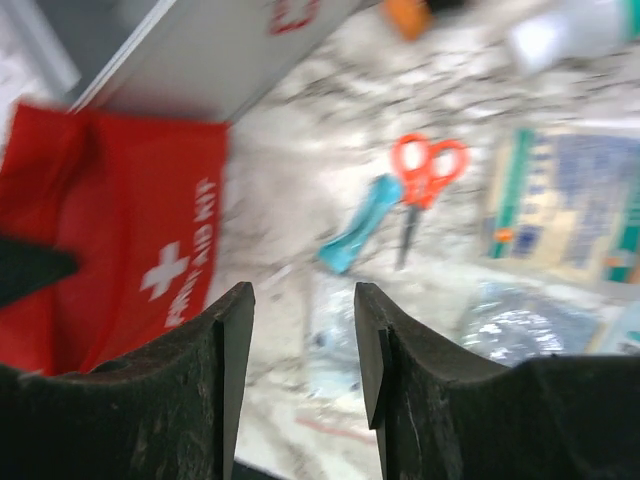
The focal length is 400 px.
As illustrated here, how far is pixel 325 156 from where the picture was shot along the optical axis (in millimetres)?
282

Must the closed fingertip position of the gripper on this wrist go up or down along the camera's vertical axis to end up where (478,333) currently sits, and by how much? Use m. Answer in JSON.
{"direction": "down", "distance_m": 0.042}

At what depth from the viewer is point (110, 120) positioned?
0.639ft

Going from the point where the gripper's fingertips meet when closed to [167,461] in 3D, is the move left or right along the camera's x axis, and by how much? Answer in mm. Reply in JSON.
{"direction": "left", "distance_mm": 20}

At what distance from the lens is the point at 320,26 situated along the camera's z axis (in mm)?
260

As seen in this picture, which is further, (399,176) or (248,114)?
(248,114)

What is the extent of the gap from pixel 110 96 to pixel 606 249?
0.290 meters

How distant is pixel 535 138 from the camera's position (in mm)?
231

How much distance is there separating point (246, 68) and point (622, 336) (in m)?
0.282

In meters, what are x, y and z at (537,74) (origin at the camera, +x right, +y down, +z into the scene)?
(0.130, -0.101, 0.234)

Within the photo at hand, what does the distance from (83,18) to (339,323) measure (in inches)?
10.96

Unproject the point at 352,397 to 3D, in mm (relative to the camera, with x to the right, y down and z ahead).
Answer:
(23, 114, 289)

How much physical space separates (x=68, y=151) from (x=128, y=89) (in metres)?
0.045

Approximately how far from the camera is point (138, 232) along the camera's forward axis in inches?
8.40

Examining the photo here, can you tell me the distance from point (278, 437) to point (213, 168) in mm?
216

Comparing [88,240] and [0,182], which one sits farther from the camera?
[88,240]

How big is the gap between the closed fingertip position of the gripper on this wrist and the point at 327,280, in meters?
0.141

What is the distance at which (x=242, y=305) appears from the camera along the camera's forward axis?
0.122 meters

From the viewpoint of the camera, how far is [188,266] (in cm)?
27.2

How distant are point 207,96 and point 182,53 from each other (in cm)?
4.8

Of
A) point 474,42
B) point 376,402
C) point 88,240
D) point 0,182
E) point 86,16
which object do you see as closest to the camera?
point 376,402

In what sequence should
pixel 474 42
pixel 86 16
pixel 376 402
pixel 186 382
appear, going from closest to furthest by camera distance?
pixel 186 382 < pixel 376 402 < pixel 474 42 < pixel 86 16

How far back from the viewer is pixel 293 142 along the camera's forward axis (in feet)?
0.951

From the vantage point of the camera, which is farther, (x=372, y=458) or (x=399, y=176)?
(x=372, y=458)

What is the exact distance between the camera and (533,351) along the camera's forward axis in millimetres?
246

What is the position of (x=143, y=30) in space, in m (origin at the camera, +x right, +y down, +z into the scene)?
(-0.084, -0.100, 0.184)

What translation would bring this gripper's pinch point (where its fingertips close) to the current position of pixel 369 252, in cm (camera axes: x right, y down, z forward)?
(4.0, -1.1, 12.8)
